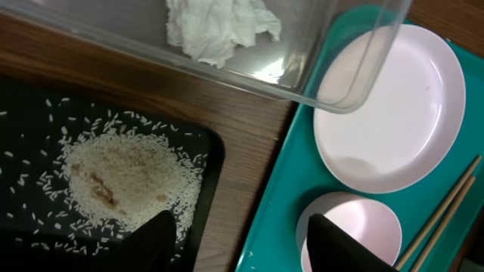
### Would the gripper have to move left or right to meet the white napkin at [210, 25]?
left

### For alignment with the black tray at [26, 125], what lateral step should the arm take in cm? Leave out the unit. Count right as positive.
-20.0

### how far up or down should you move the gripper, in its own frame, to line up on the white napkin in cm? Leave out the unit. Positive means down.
-6.6

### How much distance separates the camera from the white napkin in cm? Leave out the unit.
20.2

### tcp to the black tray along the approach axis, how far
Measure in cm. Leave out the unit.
13.5

